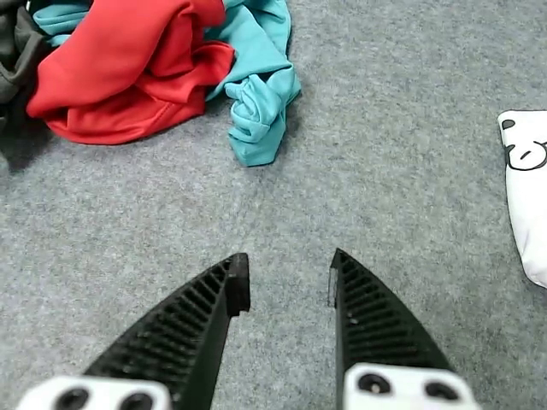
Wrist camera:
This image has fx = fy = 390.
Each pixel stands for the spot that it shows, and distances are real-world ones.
* **distance between the point at 144,33 and the point at 299,41:** 153 mm
* **range to the point at 104,191:** 326 mm
* **distance between the point at 541,161 and the point at 454,154:** 60 mm
* **Distance (the point at 104,191, the point at 312,270):** 183 mm
* **lens-to-point at 454,154 distance:** 319 mm
* **depth of the point at 158,107:** 335 mm
